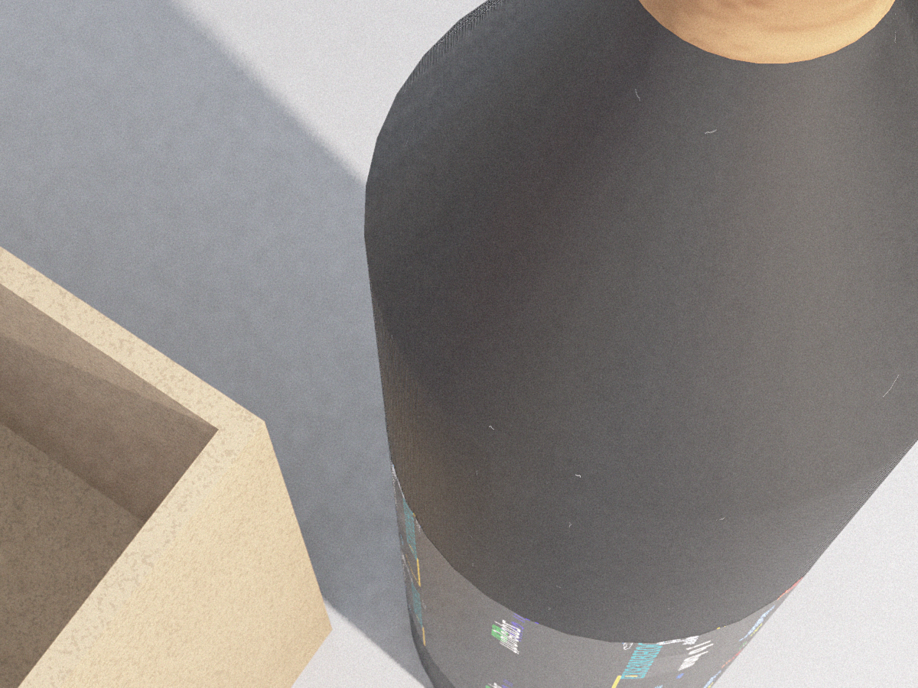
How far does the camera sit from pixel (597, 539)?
0.221 metres
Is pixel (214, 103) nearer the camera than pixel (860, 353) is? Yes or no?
no
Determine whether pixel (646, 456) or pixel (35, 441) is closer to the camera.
pixel (646, 456)
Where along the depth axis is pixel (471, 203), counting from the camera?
0.197 metres
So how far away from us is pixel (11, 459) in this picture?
0.450 metres
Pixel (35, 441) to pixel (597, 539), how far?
0.257 metres
